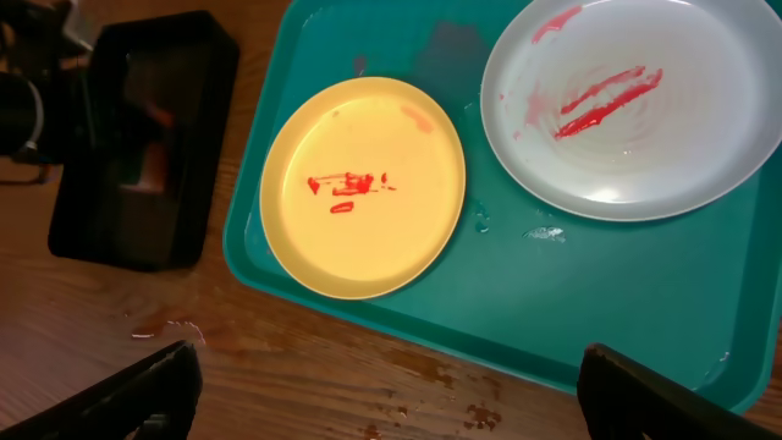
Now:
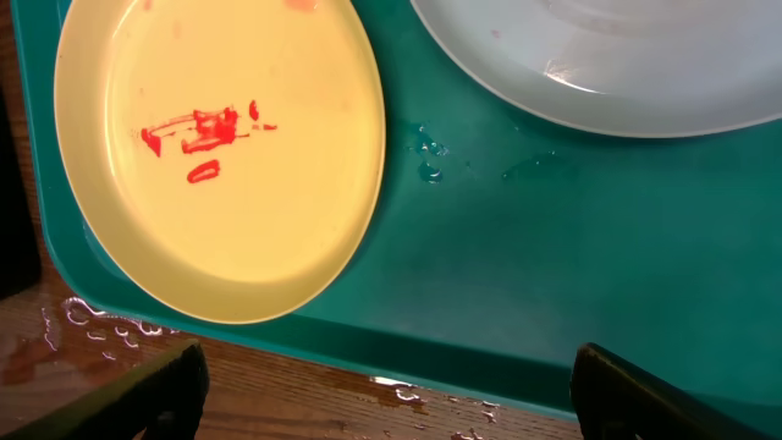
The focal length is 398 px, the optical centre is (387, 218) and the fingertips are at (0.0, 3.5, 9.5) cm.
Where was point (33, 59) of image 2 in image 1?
[258, 131]
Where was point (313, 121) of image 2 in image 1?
[419, 189]
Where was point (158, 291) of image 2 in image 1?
[294, 273]
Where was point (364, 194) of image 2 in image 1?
[440, 234]
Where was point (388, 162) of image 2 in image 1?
[459, 218]
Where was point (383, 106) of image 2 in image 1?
[464, 187]
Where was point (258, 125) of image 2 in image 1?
[385, 186]
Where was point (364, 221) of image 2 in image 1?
[439, 247]
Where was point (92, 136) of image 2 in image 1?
[278, 177]
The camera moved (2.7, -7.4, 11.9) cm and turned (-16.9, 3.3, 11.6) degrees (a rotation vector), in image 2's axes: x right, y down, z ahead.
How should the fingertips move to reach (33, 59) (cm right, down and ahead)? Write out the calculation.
Match in image 1: (258, 131)
Lens distortion: small
With the camera's turn undone = (258, 131) rotated by (16.9, -3.3, -11.6) degrees = (187, 28)
Shift in x = 187 - 33 = 154 px
Pixels from centre = 187 - 387 = -200 px
Depth = (focal length * move right - pixels from centre * move ahead) / shift = (398 * 2.7 - (-200) * 11.9) / 154 = (1074.6 - (-2380)) / 154 = 3454.6 / 154 = 22.4 cm
Right of the camera: about -20.2 cm
Down from the camera: about -9.0 cm
Offset = (right, down, depth) - fingertips = (-20.2, -9.0, 22.4) - (0.0, 3.5, 9.5) = (-20.2, -12.5, 12.9) cm
Between the fingers? no
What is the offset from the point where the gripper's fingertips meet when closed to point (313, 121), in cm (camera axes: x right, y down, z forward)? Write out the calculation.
Match in image 1: (419, 189)
Lens distortion: small
With the camera's turn undone = (419, 189) rotated by (16.9, -3.3, -11.6) degrees = (378, 62)
Shift in x = 378 - 313 = 65 px
Pixels from centre = 378 - 387 = -9 px
Depth = (focal length * move right - pixels from centre * move ahead) / shift = (398 * 2.7 - (-9) * 11.9) / 65 = (1074.6 - (-107.1)) / 65 = 1181.7 / 65 = 18.2 cm
Right of the camera = (x - centre x) * depth / focal length = (313 - 387) * 18.2 / 398 = -3.4 cm
Down from the camera = (y - centre y) * depth / focal length = (121 - 218) * 18.2 / 398 = -4.4 cm
Offset = (right, down, depth) - fingertips = (-3.4, -4.4, 18.2) - (0.0, 3.5, 9.5) = (-3.4, -7.9, 8.7) cm
Between the fingers? no
